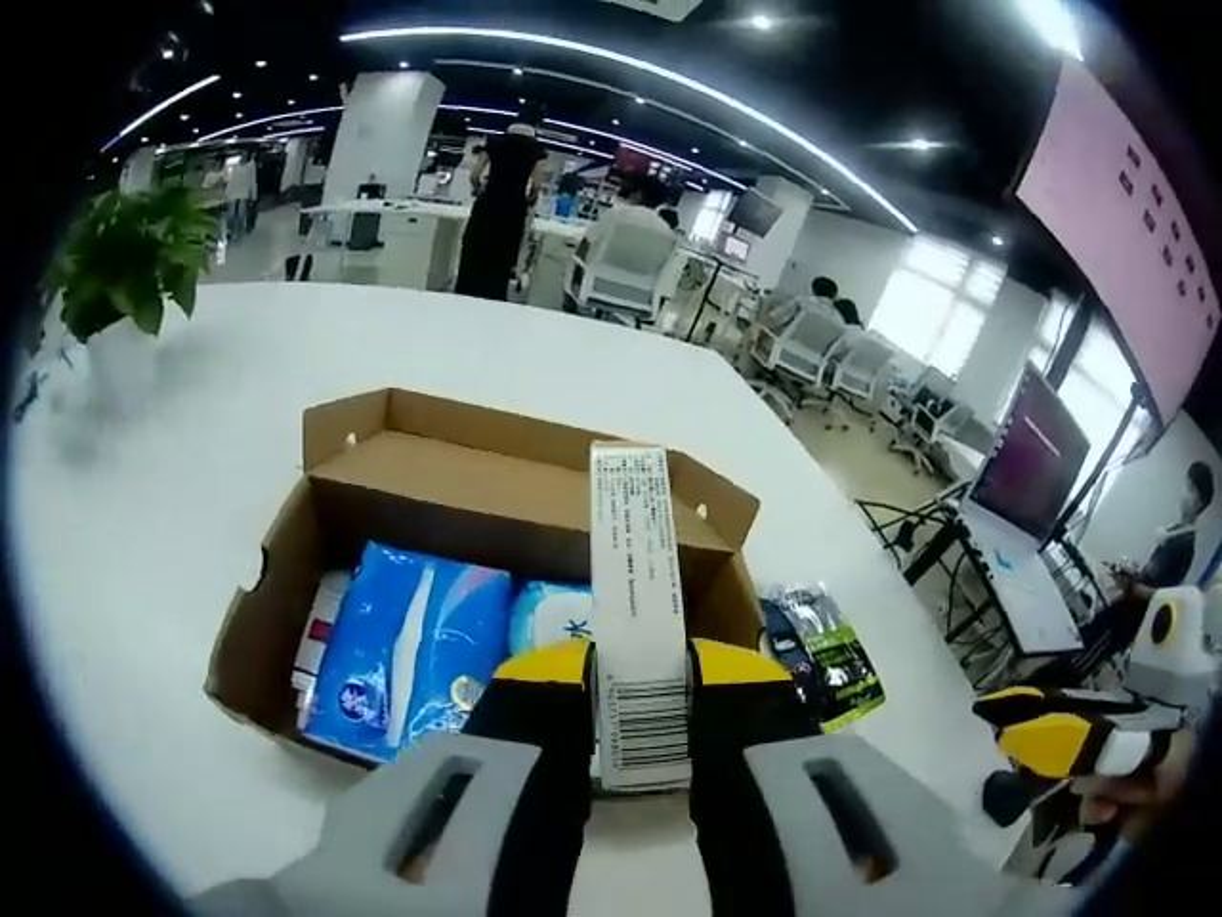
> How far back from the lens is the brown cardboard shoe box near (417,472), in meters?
About 0.249 m.
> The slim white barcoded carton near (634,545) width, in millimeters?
About 26 mm.
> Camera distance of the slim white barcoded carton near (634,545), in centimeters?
About 12.7 cm.
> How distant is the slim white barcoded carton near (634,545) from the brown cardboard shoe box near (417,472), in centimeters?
About 19.5 cm.
